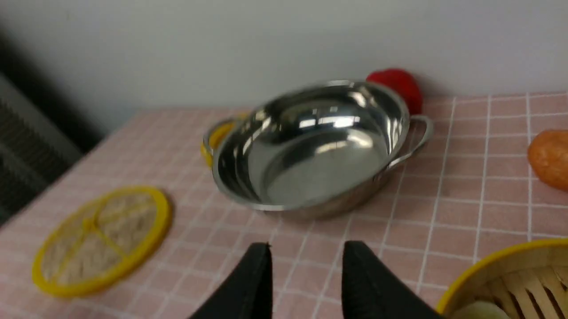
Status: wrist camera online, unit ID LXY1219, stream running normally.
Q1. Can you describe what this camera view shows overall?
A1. A shiny metal pot with two handles sits tilted on a light surface marked with a grid of lines. Around it are a flat yellow round object, something red behind the pot, an orange item at the right edge, and part of a yellow-rimmed round object in the lower right corner. Two dark gripper fingers reach in from the bottom.

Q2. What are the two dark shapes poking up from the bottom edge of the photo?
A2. The gripper's fingers

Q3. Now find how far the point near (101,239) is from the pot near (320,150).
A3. Approx. 34.0 cm

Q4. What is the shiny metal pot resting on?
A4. The metal pot is resting on a light surface with a grid of lines.

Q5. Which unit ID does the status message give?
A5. The unit ID is LXY1219.

